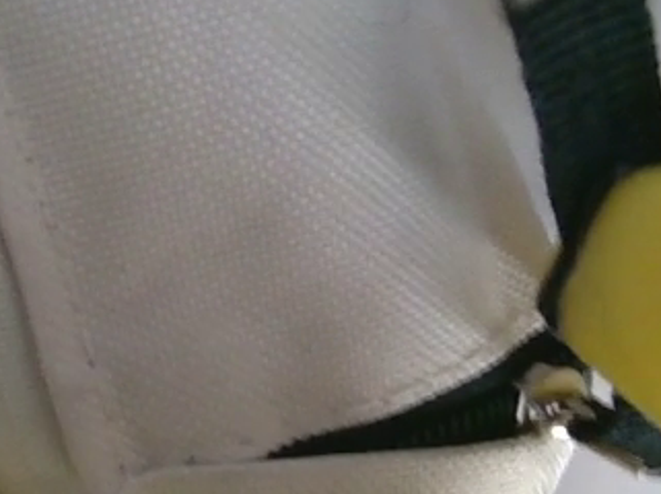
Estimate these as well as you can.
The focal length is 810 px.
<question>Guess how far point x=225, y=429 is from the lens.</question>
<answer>8.7 cm</answer>
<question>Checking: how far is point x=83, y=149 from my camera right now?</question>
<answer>7.8 cm</answer>
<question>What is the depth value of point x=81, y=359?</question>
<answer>8.1 cm</answer>
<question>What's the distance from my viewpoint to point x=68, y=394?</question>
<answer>8.1 cm</answer>
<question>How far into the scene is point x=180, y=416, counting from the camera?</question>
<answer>8.6 cm</answer>
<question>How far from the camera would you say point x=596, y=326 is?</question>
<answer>6.7 cm</answer>
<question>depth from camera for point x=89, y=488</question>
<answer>8.2 cm</answer>
